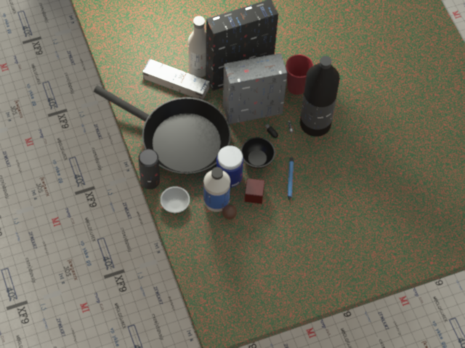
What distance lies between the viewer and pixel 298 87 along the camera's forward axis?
11.041ft

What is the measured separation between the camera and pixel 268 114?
3.362 metres

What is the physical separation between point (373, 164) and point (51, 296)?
1.354 meters

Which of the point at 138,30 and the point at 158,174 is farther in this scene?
the point at 138,30

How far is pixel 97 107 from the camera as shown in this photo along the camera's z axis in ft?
14.669

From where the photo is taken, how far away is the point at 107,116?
4454 mm

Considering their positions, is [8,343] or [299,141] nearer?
[299,141]

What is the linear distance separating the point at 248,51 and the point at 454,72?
24.16 inches

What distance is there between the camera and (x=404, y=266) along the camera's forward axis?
3165 mm

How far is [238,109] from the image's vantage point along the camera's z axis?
3.299 m

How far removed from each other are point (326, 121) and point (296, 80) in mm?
145

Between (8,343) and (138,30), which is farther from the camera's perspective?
(8,343)

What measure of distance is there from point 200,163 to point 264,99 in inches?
9.67

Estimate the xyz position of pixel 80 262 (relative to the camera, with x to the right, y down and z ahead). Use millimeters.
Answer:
(-525, 304, 4172)

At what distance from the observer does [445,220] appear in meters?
3.233

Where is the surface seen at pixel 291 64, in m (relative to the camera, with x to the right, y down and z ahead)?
(0.165, -0.306, 3.367)

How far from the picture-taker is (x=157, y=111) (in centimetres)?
332.8
